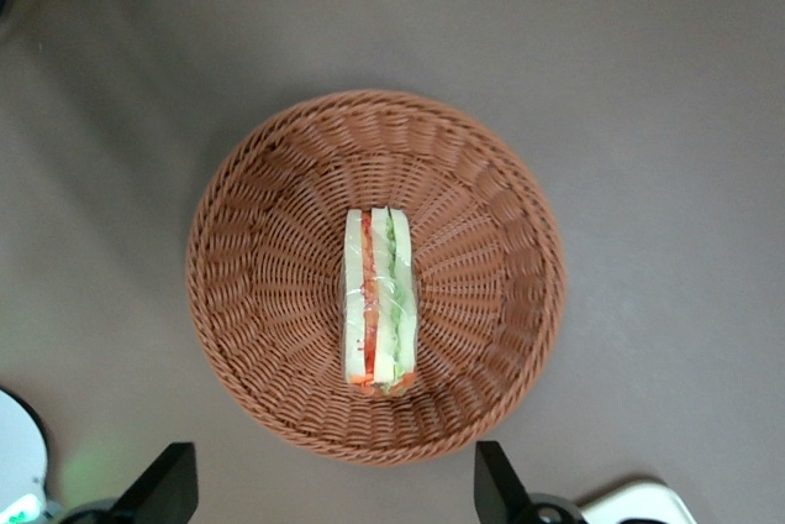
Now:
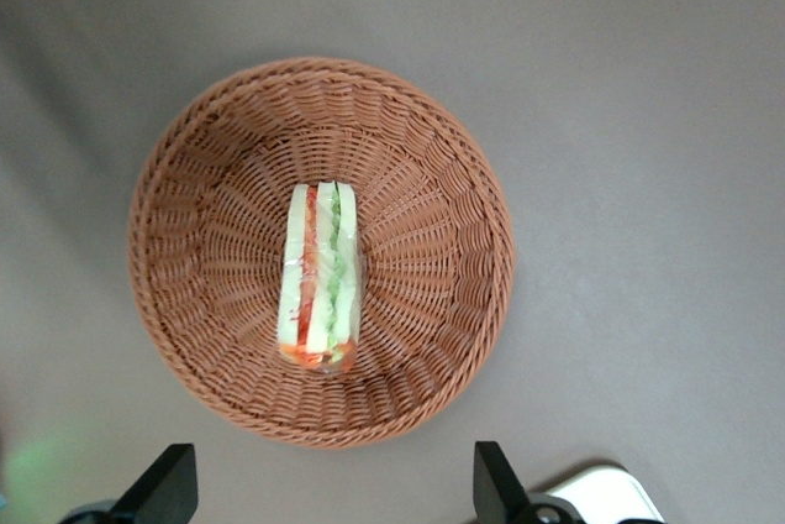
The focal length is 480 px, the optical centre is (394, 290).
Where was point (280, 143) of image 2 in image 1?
[332, 169]
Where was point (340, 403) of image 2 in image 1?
[388, 421]
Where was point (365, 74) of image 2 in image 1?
[422, 107]
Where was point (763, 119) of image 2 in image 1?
out of view
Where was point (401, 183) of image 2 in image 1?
[451, 208]
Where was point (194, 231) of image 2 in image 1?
[246, 254]
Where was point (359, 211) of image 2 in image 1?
[411, 237]
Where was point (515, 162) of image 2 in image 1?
[562, 187]
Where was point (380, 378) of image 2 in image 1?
[427, 396]
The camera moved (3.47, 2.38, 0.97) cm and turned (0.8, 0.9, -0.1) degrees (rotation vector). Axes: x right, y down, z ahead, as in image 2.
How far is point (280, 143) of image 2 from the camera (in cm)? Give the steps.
Match in image 1: (332, 169)
Lens distortion: small
Corrected for the turn = (332, 169) rotated by (-0.8, -0.9, 0.1) degrees = (325, 176)
Parallax in x = 325 - 280 = 45 px
Pixels from centre = 325 - 394 = -69 px
Depth = (focal length * move right - pixels from centre * move ahead) / parallax = (480 * 3.47 - (-69) * 0.97) / 45 = (1665.6 - (-66.93)) / 45 = 1732.53 / 45 = 38.5 cm
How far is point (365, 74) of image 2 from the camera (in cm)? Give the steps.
Match in image 1: (422, 107)
Lens distortion: small
Corrected for the turn = (422, 107) rotated by (-0.8, -0.9, 0.1) degrees = (415, 115)
Parallax in x = 415 - 365 = 50 px
Pixels from centre = 415 - 394 = 21 px
Depth = (focal length * move right - pixels from centre * move ahead) / parallax = (480 * 3.47 - 21 * 0.97) / 50 = (1665.6 - 20.37) / 50 = 1645.23 / 50 = 32.9 cm
